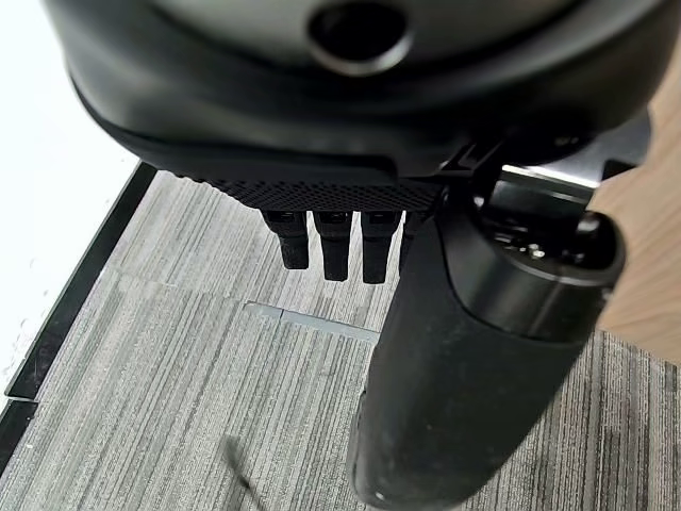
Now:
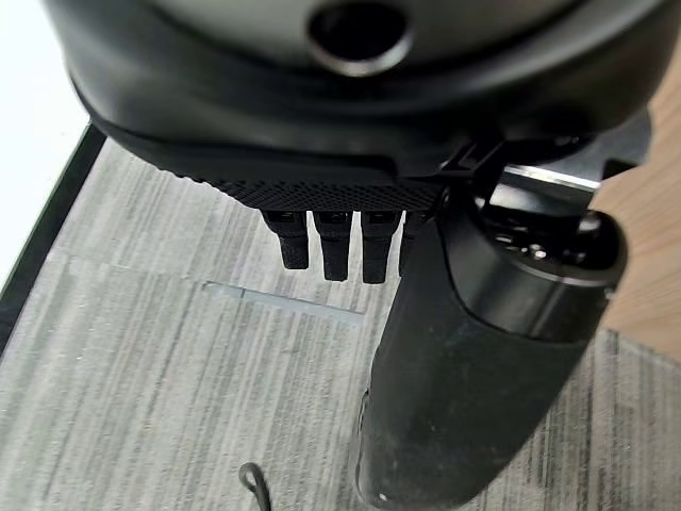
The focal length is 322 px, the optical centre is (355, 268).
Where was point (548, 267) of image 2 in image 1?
on the gripper
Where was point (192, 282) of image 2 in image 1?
[233, 301]
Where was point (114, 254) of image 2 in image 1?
[162, 273]
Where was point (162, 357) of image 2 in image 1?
[201, 374]
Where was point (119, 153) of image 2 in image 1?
[170, 179]
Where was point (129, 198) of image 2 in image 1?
[178, 220]
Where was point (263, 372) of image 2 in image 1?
[298, 394]
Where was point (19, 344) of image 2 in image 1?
[67, 356]
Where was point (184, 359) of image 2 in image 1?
[222, 377]
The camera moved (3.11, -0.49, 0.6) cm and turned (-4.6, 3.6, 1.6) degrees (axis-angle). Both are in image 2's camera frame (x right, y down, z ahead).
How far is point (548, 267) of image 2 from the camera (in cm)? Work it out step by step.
Match in image 1: it moves with the camera, so can't triangulate
Depth ≈ 5.2 cm
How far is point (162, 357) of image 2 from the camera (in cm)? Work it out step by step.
Match in image 1: (201, 374)
Lens distortion: small
Without the rotation = (201, 374) rotated by (4.6, -3.6, -1.6) degrees = (182, 353)
Shift in x = 182 - 162 = 20 px
Pixels from centre = 182 - 355 = -173 px
Depth = (focal length * move right - pixels from centre * move ahead) / shift = (322 * 3.11 - (-173) * 0.6) / 20 = (1001.42 - (-103.8)) / 20 = 1105.22 / 20 = 55.3 cm
